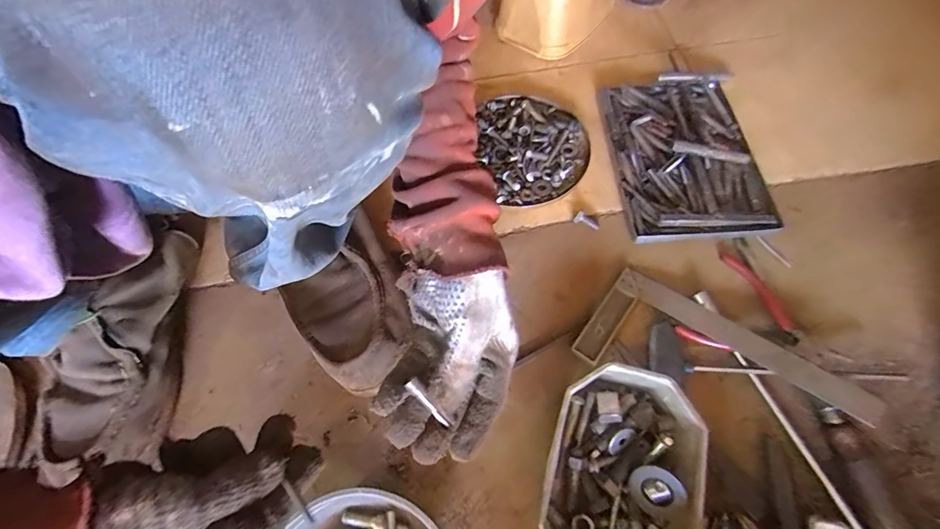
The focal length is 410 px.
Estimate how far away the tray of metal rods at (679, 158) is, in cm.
51.9
